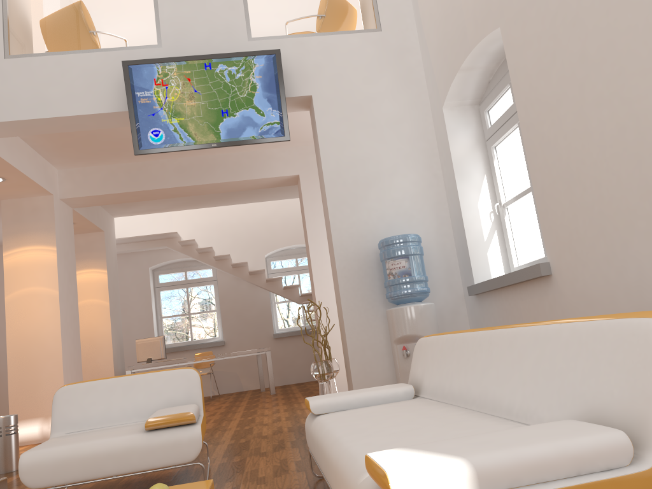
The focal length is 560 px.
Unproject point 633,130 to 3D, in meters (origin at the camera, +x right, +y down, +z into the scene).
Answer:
(1.43, -0.53, 2.63)

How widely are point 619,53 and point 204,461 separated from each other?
138 inches

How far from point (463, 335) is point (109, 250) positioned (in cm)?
829

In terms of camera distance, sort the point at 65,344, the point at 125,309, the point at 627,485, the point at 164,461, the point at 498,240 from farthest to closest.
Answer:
the point at 125,309 → the point at 65,344 → the point at 498,240 → the point at 164,461 → the point at 627,485

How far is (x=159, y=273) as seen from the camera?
1151 centimetres

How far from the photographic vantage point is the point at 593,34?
9.29 ft

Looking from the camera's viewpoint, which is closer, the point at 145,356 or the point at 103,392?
the point at 103,392

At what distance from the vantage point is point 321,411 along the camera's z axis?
8.95 feet

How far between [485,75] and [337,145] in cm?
142

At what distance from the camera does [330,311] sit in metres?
7.42

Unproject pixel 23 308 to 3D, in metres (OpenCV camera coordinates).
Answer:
(-3.68, 0.78, 6.87)

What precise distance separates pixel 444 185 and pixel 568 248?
2098 millimetres

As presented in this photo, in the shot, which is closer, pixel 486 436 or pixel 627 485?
pixel 627 485

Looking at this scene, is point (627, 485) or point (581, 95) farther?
point (581, 95)

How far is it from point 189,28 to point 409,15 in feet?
7.01

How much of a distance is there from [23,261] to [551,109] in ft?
20.7

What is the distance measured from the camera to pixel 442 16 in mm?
4828

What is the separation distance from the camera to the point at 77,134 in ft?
21.0

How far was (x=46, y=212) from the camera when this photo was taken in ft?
23.3

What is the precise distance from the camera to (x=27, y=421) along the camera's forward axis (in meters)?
6.64

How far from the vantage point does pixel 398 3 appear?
5591mm

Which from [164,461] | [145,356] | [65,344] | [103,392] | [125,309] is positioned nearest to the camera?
[164,461]

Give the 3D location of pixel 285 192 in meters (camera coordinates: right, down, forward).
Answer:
(-0.72, -0.92, 9.99)
